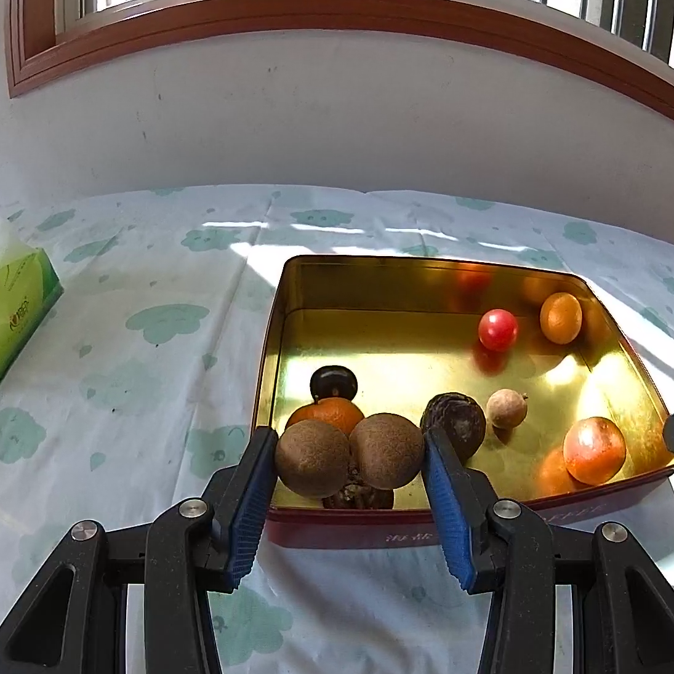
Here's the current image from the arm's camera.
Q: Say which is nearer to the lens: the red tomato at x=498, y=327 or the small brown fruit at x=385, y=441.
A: The small brown fruit.
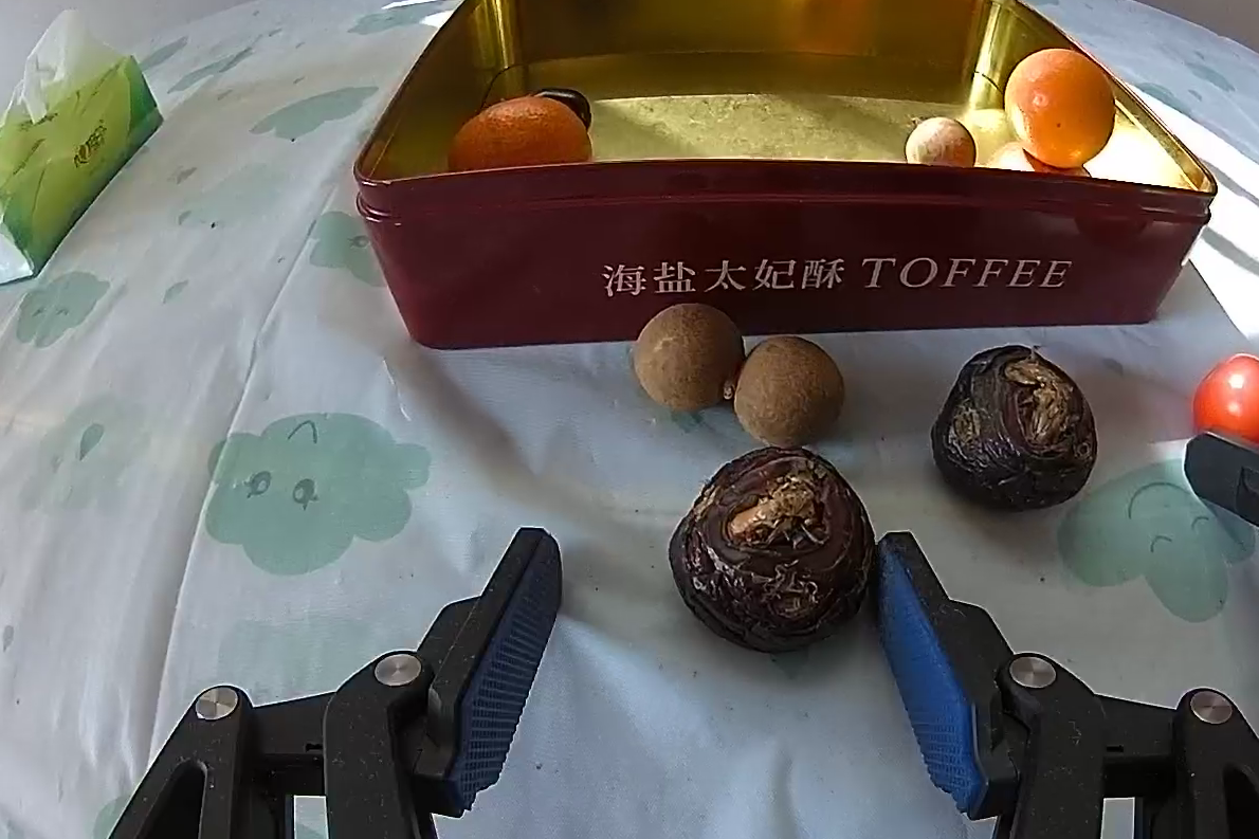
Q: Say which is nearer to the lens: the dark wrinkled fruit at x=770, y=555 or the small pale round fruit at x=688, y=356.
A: The dark wrinkled fruit.
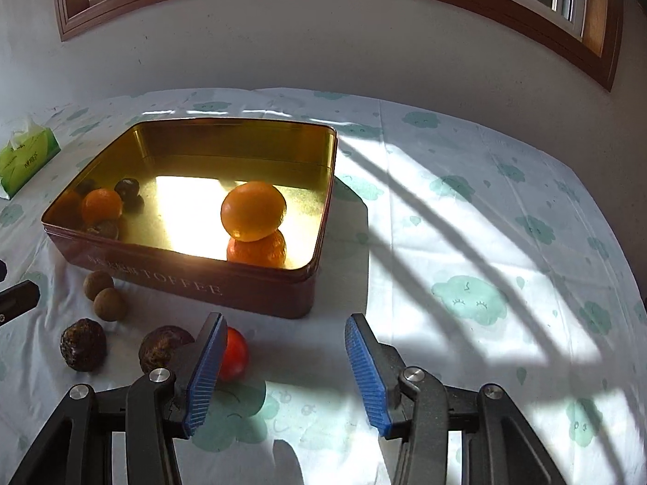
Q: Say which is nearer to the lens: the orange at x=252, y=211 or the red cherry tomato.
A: The red cherry tomato.
